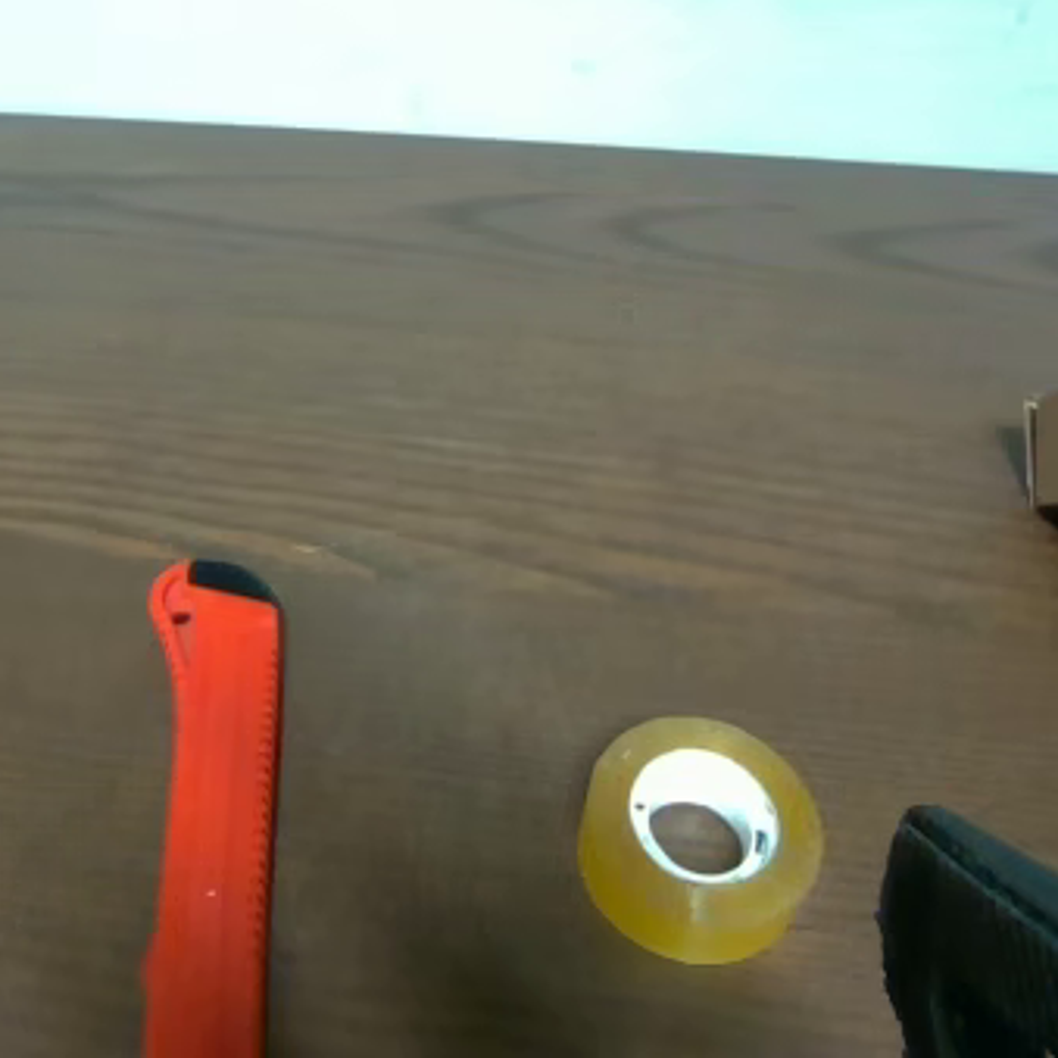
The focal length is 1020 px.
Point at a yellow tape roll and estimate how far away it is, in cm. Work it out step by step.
Location: (703, 919)
Edge pixels: (589, 804), (814, 879)
Apparent span = sqrt((814 - 589)^2 + (879 - 804)^2) = 237 px
Real span: about 5.2 cm
Depth = focal length * real span / apparent span = 1020 * 5.2 / 237 = 22.4 cm
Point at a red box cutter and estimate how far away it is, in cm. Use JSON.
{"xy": [213, 607], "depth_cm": 28.4}
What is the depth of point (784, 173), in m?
0.544
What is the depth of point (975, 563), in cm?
32.6
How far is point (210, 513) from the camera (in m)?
0.337
